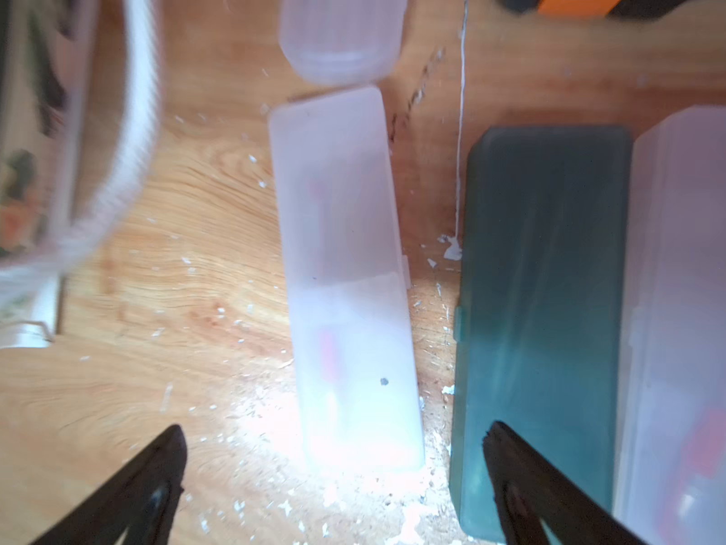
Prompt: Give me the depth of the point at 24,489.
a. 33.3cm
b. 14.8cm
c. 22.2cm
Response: c. 22.2cm

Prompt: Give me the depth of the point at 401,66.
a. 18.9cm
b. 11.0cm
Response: a. 18.9cm

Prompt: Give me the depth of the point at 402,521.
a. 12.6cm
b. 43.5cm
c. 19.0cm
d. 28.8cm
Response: c. 19.0cm

